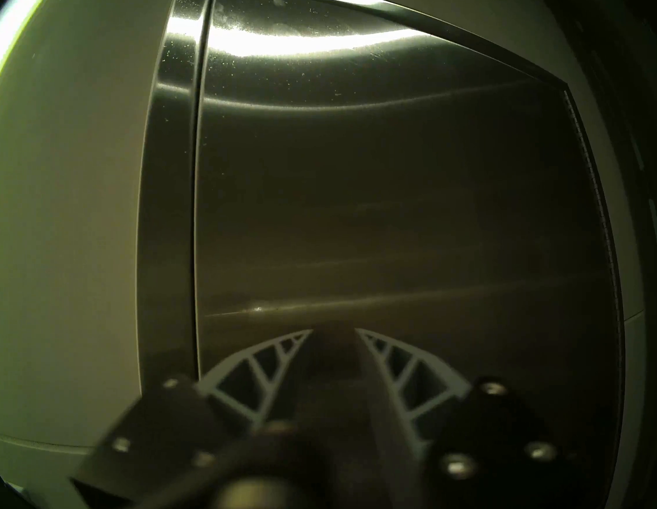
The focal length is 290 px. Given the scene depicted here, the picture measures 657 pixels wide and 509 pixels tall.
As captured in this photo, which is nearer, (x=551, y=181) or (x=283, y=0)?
(x=283, y=0)

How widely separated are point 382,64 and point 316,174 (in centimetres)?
10.6

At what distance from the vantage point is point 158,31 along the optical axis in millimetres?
142

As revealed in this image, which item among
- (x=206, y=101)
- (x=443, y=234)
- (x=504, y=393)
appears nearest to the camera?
(x=504, y=393)

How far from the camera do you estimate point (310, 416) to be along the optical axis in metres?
0.131

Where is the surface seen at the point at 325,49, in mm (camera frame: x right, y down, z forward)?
(-2, -135, 173)

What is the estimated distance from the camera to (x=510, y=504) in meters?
0.041

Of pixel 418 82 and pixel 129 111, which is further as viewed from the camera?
pixel 418 82

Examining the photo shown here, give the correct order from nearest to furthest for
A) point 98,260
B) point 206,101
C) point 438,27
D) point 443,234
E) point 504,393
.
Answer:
point 504,393, point 98,260, point 206,101, point 443,234, point 438,27

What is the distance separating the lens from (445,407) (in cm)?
7.2

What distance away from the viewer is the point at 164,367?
115mm

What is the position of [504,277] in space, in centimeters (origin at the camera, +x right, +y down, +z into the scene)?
(12.8, 1.7, 19.4)

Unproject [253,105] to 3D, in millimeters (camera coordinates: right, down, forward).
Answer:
(-41, -81, 149)

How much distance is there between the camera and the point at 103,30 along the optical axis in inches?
5.15

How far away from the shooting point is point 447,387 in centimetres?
7.9

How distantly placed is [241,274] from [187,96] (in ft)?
0.330

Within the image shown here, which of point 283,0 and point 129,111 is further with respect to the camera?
point 283,0

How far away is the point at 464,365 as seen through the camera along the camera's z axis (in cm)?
17.0

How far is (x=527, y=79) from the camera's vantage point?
0.837 feet

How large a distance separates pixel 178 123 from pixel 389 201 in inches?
4.89

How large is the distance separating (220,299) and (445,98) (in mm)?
211

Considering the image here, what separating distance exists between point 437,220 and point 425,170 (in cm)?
3.4

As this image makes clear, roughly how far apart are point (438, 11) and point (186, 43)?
0.238 metres
